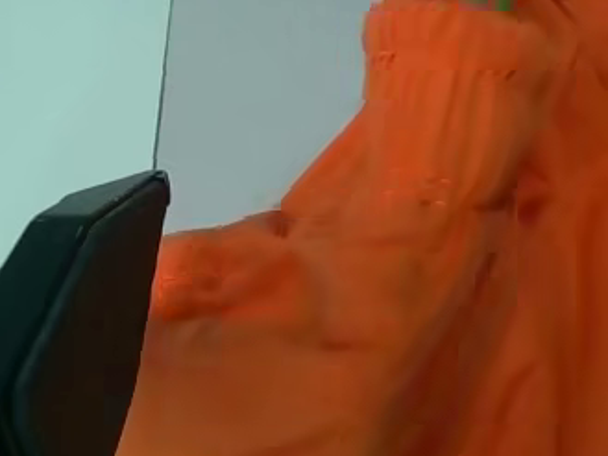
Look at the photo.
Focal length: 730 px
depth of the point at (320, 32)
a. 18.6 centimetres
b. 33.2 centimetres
b
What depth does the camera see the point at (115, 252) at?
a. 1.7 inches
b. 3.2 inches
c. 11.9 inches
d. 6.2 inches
b
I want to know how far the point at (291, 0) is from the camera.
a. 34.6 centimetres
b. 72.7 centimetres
a
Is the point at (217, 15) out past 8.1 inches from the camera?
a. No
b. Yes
b
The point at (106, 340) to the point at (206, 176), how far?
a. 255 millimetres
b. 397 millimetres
a
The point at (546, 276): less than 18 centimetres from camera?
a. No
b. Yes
a
